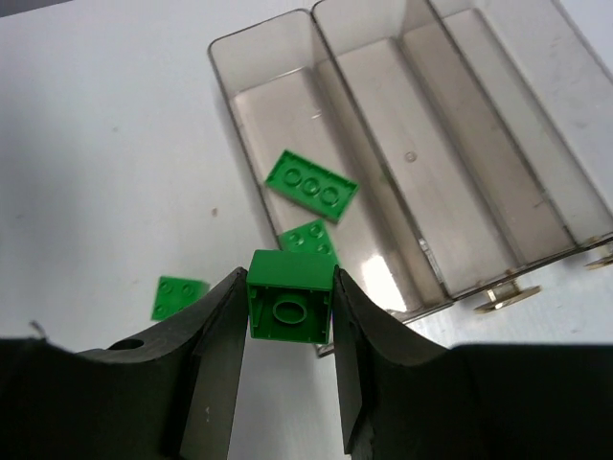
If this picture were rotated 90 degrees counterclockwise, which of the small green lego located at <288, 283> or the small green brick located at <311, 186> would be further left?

the small green brick

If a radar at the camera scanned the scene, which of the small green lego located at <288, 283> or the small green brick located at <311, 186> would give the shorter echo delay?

the small green lego

